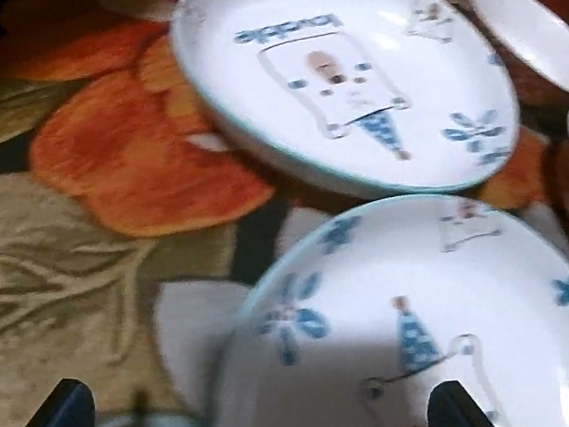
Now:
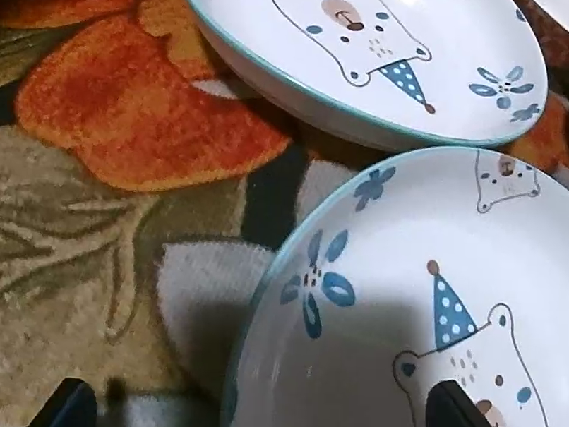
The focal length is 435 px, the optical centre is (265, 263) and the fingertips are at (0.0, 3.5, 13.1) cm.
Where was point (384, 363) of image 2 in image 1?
[352, 389]
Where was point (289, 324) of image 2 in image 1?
[265, 353]
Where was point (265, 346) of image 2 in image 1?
[243, 373]
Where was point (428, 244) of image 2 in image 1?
[396, 281]
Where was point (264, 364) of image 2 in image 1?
[243, 388]
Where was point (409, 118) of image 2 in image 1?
[379, 169]
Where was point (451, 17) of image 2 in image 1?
[430, 65]
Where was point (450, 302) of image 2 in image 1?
[417, 333]
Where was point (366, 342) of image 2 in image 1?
[337, 369]
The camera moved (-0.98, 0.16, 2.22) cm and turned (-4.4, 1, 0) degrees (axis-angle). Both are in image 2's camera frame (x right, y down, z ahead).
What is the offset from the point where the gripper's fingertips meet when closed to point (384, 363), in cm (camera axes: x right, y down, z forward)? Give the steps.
Match in image 1: (352, 389)
Lens distortion: small
Without the rotation = (352, 389) rotated by (4.4, -1, 0) degrees = (343, 353)
Parallax in x = 343 − 384 = -41 px
Pixels from centre = 343 − 265 = 78 px
Depth = (focal length × move right − pixels from centre × move ahead) ÷ parallax = (435 × (-0.98) − 78 × 2.22) ÷ (-41) = (-426.3 − 173.16) ÷ (-41) = -599.46 ÷ (-41) = 14.6 cm
Right of the camera ≈ 4.2 cm
Down from the camera ≈ 3.5 cm
Offset = (right, down, depth) − fingertips = (4.2, 3.5, 14.6) − (0.0, 3.5, 13.1) = (4.2, 0.0, 1.5) cm
Between the fingers? maybe
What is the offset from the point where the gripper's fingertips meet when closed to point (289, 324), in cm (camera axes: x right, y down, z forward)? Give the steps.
Match in image 1: (265, 353)
Lens distortion: small
Without the rotation = (265, 353) rotated by (4.4, -1, 0) degrees = (257, 319)
Parallax in x = 257 − 289 = -32 px
Pixels from centre = 257 − 265 = -8 px
Depth = (focal length × move right − pixels from centre × move ahead) ÷ parallax = (435 × (-0.98) − (-8) × 2.22) ÷ (-32) = (-426.3 − (-17.76)) ÷ (-32) = -408.54 ÷ (-32) = 12.8 cm
Right of the camera = (x − centre x) × depth ÷ focal length = (289 − 265) × 12.8 ÷ 435 = 0.7 cm
Down from the camera = (y − centre y) × depth ÷ focal length = (324 − 263) × 12.8 ÷ 435 = 1.8 cm
Offset = (right, down, depth) − fingertips = (0.7, 1.8, 12.8) − (0.0, 3.5, 13.1) = (0.7, -1.7, -0.3) cm
Between the fingers? maybe
